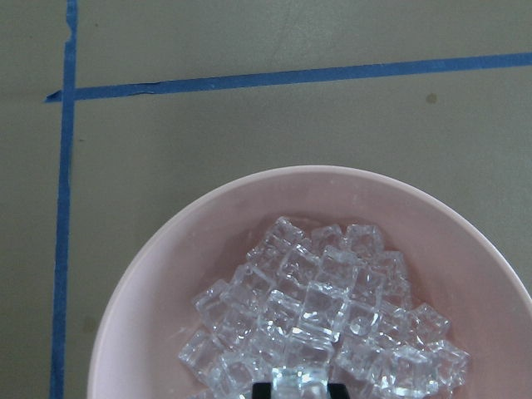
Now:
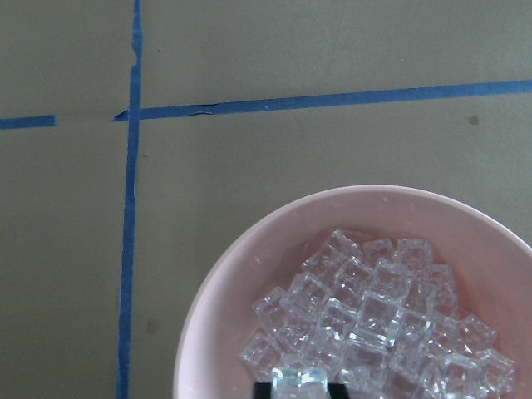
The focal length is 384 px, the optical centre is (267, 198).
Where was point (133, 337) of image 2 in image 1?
[68, 336]
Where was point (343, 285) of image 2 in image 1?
[289, 276]
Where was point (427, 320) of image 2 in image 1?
[375, 312]
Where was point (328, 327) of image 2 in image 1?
[271, 322]
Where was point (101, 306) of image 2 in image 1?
[34, 304]
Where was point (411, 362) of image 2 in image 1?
[358, 356]
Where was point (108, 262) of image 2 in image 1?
[40, 256]
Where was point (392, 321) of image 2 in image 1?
[339, 313]
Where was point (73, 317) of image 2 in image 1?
[3, 316]
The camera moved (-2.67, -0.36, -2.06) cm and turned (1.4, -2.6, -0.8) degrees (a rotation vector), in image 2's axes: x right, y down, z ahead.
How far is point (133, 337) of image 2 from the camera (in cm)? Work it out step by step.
Same point in image 1: (68, 336)
Lens distortion: small
With the camera's turn undone = (68, 336) rotated by (-1.4, 2.6, 0.8) degrees = (86, 341)
Disparity in x = 86 − 133 = -47 px
Pixels from centre = 86 − 267 = -181 px
Depth = (focal length × move right − pixels from centre × move ahead) / disparity = (384 × (-2.67) − (-181) × (-2.06)) / (-47) = (-1025.28 − 372.86) / (-47) = -1398.14 / (-47) = 29.7 cm
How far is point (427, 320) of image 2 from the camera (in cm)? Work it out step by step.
Same point in image 1: (375, 312)
Lens distortion: small
With the camera's turn undone = (375, 312) rotated by (-1.4, 2.6, 0.8) degrees = (393, 326)
Disparity in x = 393 − 427 = -34 px
Pixels from centre = 393 − 267 = 126 px
Depth = (focal length × move right − pixels from centre × move ahead) / disparity = (384 × (-2.67) − 126 × (-2.06)) / (-34) = (-1025.28 − (-259.56)) / (-34) = -765.72 / (-34) = 22.5 cm
